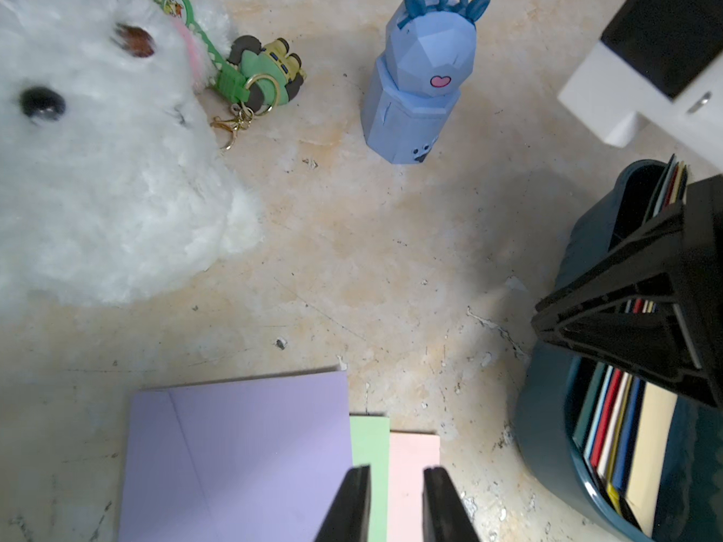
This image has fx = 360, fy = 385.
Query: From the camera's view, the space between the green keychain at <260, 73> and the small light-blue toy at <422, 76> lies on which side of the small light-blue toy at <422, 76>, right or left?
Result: left
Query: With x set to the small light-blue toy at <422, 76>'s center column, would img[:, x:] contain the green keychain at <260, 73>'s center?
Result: no
